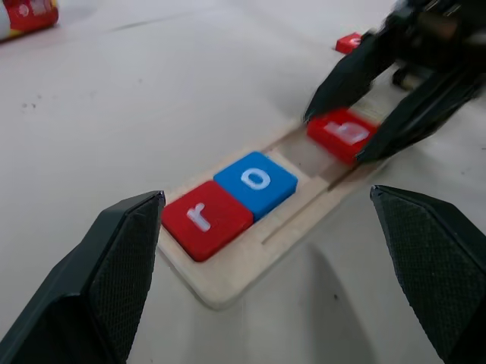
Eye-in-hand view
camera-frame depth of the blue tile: 14.4 centimeters
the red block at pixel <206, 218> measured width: 3.1 centimeters
